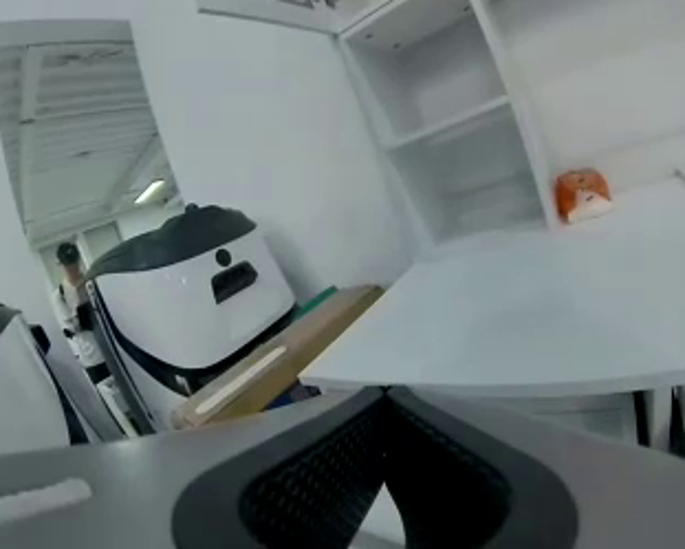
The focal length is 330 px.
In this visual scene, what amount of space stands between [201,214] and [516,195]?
0.88 meters

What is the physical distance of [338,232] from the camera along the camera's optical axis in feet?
3.61

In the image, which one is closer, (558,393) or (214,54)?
(558,393)

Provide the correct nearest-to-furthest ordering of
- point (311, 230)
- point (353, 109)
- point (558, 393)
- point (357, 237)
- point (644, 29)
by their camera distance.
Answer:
point (558, 393), point (644, 29), point (353, 109), point (357, 237), point (311, 230)

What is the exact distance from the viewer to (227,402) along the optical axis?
24.86 inches

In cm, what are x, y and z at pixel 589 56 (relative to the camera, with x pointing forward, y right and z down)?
(49.3, 51.0, -45.2)

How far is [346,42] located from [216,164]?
970mm

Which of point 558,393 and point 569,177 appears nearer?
point 558,393

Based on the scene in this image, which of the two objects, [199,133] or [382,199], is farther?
[199,133]

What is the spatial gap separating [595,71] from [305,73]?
804 mm

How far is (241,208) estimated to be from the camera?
1.38 metres

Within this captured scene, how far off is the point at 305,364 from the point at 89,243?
7.26m

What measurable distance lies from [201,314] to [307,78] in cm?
75.5

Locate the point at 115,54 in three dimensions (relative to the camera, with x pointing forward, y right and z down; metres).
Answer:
(1.976, -1.757, -1.557)

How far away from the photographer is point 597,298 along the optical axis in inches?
11.44

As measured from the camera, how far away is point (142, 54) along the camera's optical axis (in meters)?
1.47

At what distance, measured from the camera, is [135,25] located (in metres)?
1.42

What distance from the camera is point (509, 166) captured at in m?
0.69

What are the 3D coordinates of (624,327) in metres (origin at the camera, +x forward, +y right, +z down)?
(0.235, 0.246, 0.055)

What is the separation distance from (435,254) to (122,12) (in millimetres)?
2185

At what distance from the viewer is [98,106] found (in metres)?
2.59

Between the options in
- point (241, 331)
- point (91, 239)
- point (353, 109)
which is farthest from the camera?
point (91, 239)

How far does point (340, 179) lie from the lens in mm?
1005
